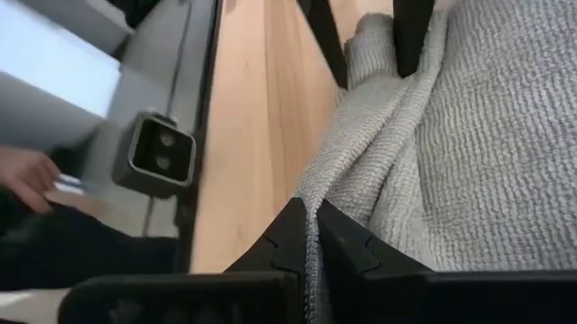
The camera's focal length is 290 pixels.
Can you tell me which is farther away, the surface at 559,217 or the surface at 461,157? The surface at 461,157.
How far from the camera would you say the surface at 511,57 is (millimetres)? 118 mm.
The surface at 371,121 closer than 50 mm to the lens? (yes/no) No.
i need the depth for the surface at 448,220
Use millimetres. 109 mm.
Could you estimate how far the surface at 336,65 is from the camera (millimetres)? 146 mm.
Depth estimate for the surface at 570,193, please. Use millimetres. 92 mm.
